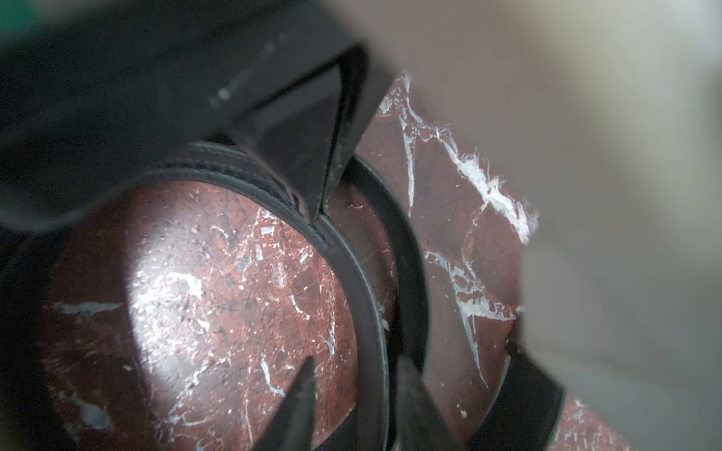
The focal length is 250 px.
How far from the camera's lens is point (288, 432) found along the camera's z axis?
62 millimetres

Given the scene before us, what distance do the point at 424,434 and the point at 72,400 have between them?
151mm

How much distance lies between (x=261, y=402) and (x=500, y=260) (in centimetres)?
16.7

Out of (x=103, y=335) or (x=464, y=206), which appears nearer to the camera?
(x=103, y=335)

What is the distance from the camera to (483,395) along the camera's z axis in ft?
0.537

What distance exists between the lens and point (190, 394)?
122 millimetres

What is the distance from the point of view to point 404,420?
7.5cm

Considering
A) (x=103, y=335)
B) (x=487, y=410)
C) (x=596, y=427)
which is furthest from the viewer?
(x=596, y=427)

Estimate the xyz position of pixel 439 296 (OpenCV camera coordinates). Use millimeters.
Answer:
(54, 44, 161)

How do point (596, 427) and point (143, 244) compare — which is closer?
point (143, 244)

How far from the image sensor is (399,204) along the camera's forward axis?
0.462ft

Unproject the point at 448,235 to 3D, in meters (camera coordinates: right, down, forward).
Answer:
(0.061, 0.008, 0.166)

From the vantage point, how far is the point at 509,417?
0.506 ft

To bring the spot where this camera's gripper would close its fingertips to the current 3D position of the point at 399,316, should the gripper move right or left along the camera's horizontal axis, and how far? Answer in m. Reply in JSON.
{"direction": "right", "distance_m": 0.026}

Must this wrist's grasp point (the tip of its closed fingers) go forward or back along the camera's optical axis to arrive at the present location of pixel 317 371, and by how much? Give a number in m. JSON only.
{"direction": "forward", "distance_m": 0.043}

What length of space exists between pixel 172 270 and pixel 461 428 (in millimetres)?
188

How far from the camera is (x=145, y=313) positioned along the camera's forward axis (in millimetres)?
120

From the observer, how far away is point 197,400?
0.123m

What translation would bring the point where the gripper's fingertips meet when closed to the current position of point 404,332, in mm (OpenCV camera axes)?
(28, 10, 54)

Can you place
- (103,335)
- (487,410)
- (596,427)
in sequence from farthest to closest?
1. (596,427)
2. (487,410)
3. (103,335)

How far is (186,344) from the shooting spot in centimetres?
12.3

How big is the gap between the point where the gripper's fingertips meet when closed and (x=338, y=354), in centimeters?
5.1

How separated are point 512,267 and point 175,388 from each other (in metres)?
0.209

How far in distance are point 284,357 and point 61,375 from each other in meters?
0.094

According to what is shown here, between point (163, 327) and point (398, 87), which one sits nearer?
point (163, 327)

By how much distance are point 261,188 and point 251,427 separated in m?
0.114

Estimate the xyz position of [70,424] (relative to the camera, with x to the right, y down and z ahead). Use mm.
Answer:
(-124, 82, 110)
